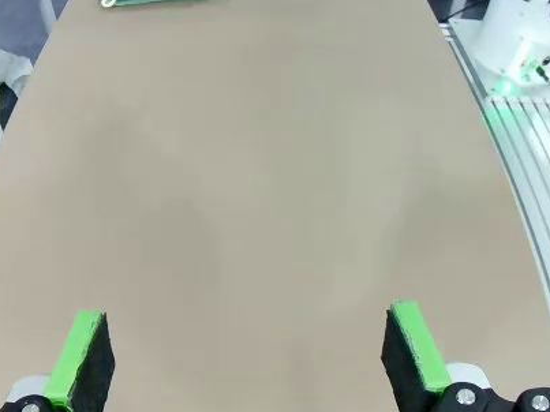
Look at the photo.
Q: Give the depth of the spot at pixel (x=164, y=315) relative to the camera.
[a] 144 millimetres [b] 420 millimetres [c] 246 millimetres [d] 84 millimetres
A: b
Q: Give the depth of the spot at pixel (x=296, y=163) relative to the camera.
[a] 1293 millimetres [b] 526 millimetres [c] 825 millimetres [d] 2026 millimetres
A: b
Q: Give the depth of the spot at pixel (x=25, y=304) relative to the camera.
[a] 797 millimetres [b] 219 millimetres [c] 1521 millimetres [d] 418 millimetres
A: d
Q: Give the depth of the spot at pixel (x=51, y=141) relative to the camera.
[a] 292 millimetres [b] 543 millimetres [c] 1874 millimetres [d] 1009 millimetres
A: b
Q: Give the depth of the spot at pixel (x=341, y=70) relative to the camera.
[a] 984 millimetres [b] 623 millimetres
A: b
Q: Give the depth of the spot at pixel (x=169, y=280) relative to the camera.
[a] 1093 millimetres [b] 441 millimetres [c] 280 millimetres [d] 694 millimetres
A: b
